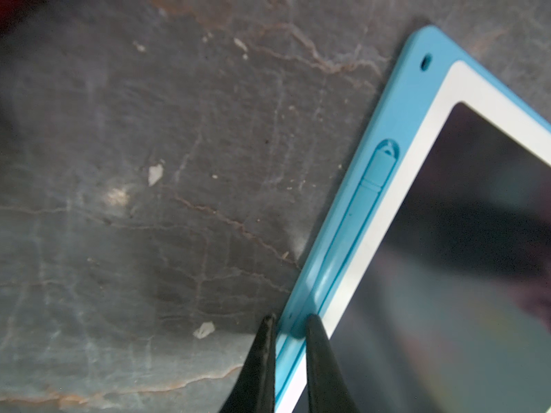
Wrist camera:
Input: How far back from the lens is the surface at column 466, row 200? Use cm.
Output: About 8.5 cm.
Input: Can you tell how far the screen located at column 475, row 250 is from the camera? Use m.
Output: About 0.092 m.
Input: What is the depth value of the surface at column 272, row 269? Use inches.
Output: About 3.3 in.
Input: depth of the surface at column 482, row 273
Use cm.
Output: About 9.6 cm.
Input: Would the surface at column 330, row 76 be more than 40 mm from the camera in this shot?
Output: Yes.
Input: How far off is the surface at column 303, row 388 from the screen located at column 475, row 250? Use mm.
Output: About 93 mm.
